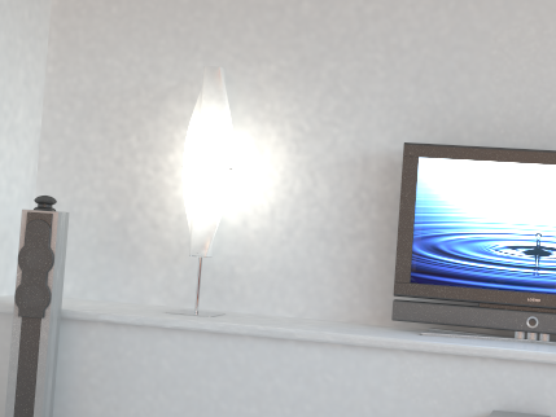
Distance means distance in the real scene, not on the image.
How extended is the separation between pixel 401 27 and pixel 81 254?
211 centimetres

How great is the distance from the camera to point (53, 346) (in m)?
5.44

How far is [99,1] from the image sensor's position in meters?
6.34

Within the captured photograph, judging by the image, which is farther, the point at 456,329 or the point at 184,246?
the point at 184,246

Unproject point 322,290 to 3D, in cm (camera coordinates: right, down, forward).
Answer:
(23, 42, 593)

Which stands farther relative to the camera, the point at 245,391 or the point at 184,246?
the point at 184,246

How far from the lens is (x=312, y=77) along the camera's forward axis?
5981 millimetres

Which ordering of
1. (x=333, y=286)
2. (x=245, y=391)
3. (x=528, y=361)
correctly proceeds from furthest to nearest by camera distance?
(x=333, y=286), (x=245, y=391), (x=528, y=361)

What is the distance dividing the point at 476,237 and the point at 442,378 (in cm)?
74

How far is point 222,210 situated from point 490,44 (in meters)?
1.59

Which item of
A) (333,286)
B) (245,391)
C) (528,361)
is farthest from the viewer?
(333,286)

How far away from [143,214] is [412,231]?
5.01 feet

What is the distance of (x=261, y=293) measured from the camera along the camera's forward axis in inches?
237

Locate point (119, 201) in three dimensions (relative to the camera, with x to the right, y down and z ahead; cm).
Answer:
(-84, -4, 626)

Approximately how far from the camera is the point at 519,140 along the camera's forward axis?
5.67m

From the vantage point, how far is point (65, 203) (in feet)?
20.8

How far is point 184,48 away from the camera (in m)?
6.19

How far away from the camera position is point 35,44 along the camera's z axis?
629cm

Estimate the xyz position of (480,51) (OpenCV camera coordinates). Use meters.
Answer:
(1.02, -0.80, 5.73)

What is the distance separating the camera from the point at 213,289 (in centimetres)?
610

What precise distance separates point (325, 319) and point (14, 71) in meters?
2.07

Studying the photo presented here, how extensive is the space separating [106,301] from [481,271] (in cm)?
205
